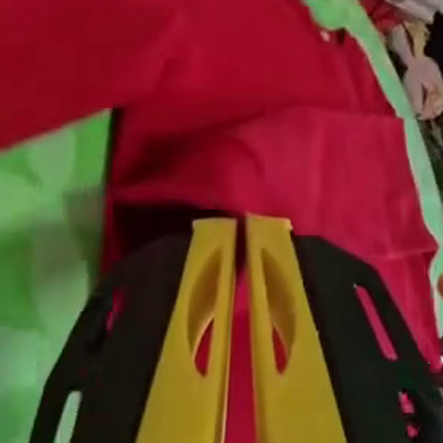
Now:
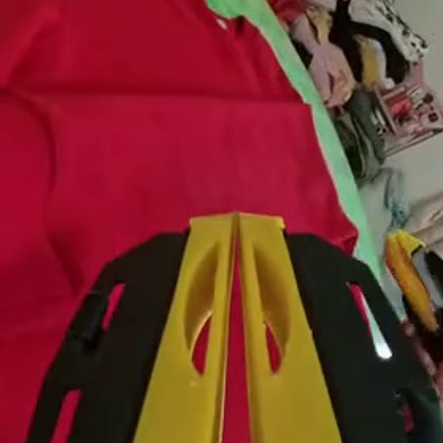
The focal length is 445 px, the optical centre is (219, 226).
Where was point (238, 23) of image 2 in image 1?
[340, 34]
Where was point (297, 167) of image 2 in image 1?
[388, 177]
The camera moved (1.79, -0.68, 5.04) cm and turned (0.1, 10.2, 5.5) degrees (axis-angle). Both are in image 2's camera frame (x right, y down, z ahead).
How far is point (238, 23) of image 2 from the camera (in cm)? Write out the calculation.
Match in image 1: (340, 34)
Lens distortion: too large to triangulate
Estimated depth ≈ 76.8 cm
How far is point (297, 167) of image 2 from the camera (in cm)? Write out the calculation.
Match in image 1: (388, 177)
Lens distortion: too large to triangulate
Estimated depth ≈ 71.7 cm
